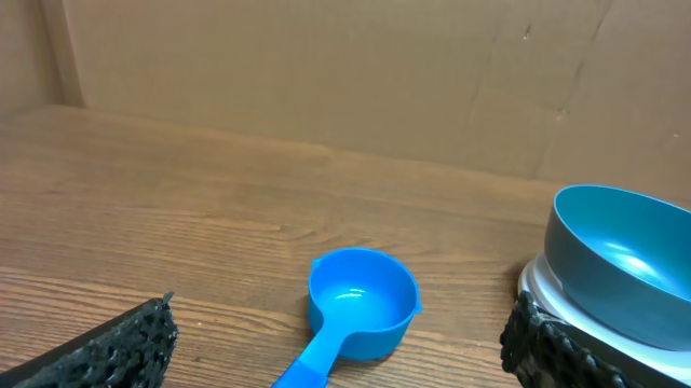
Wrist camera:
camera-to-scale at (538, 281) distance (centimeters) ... 32
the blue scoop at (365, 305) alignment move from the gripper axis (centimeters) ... right: 2, down: 15
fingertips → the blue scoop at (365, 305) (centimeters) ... 22
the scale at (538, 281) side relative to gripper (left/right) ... right
